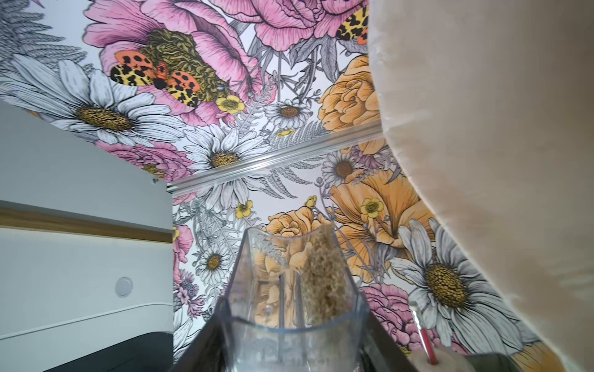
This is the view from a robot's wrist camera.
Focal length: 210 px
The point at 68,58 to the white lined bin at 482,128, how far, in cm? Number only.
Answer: 58.0
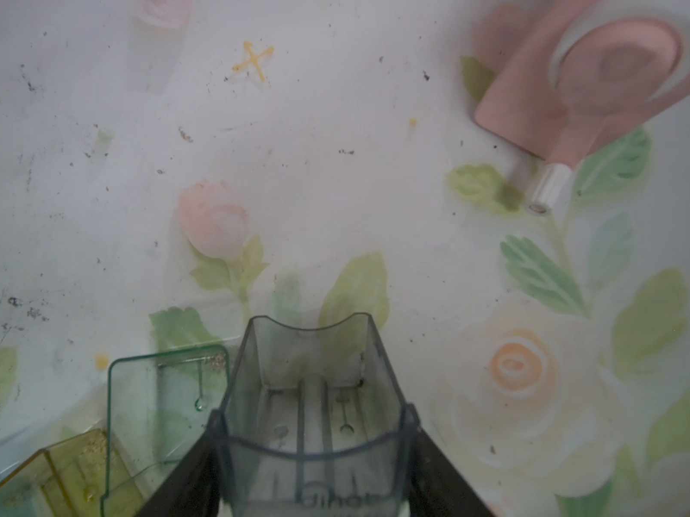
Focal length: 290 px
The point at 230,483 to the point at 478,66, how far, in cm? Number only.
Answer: 21.0
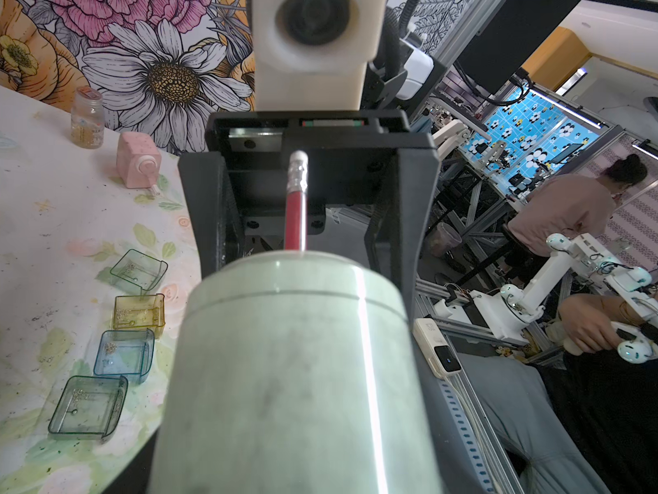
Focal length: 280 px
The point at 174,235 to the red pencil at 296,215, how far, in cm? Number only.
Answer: 47.6
